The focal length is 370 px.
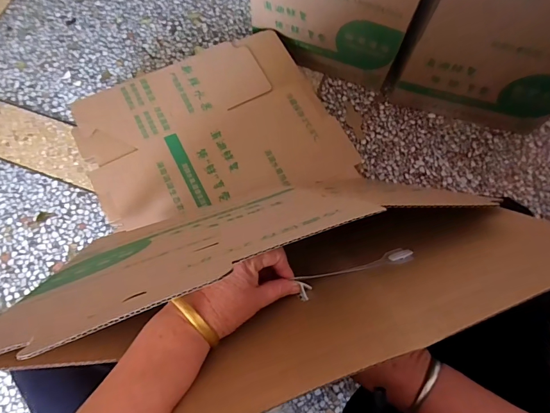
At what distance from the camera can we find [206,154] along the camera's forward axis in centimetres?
83.8

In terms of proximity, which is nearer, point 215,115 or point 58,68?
point 215,115

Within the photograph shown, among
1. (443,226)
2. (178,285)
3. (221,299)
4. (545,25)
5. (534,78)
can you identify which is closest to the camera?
(178,285)

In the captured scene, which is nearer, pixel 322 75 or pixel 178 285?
pixel 178 285

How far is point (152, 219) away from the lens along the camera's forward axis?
2.579 feet

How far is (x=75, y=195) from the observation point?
0.944m

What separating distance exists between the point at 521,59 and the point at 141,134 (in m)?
0.857

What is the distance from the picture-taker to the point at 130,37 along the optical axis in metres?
1.114

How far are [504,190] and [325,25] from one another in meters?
0.620

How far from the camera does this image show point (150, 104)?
0.878 meters

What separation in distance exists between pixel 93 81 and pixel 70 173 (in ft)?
0.947

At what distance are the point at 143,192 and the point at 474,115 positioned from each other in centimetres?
88.7

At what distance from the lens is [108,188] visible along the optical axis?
0.801m

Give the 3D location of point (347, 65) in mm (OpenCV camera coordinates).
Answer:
(201, -388, 1030)

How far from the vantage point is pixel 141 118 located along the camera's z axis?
865mm

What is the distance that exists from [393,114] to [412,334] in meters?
0.866

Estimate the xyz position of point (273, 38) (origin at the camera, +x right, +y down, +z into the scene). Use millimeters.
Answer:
(-4, -431, 956)

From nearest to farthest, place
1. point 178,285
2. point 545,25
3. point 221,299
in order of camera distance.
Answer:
point 178,285
point 221,299
point 545,25

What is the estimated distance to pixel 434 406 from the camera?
306 millimetres

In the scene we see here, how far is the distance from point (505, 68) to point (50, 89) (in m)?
1.170

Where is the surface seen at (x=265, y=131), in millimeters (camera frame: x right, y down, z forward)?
(-22, -173, 864)

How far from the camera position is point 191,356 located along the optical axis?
11.51 inches

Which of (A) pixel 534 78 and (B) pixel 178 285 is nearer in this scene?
(B) pixel 178 285
